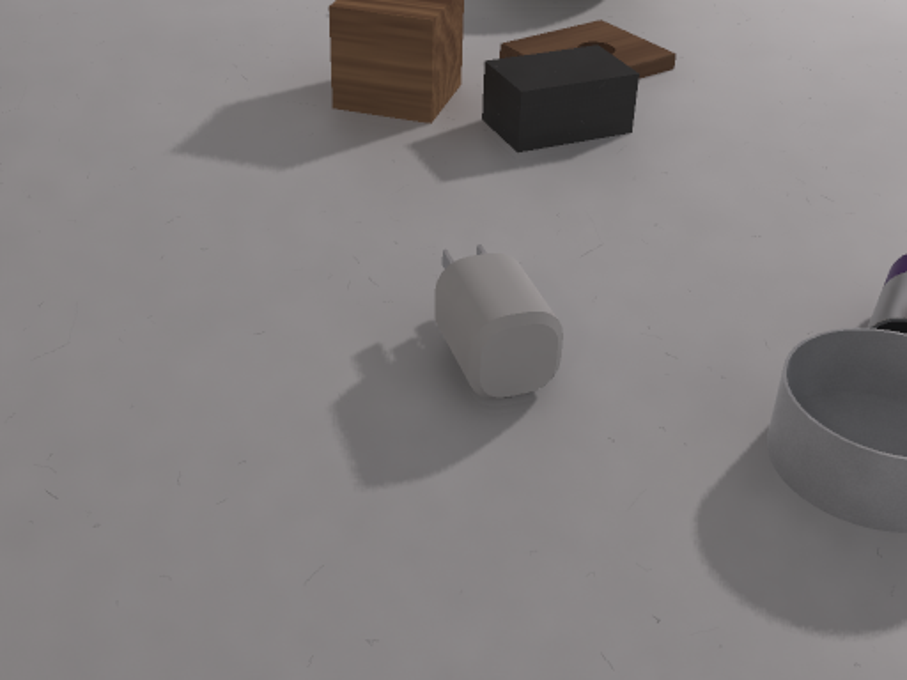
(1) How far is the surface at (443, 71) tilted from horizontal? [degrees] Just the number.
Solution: 90
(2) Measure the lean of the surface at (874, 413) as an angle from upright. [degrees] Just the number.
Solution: 90
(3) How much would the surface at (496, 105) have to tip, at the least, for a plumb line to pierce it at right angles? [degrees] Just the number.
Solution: 90
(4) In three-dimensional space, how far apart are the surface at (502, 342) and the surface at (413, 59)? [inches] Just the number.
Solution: 9
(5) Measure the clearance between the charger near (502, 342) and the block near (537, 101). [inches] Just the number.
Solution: 5
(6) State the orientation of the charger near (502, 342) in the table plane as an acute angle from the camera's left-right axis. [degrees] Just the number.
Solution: 72
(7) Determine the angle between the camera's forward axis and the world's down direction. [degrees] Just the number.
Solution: 55
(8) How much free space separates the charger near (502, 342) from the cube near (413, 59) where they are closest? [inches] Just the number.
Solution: 6
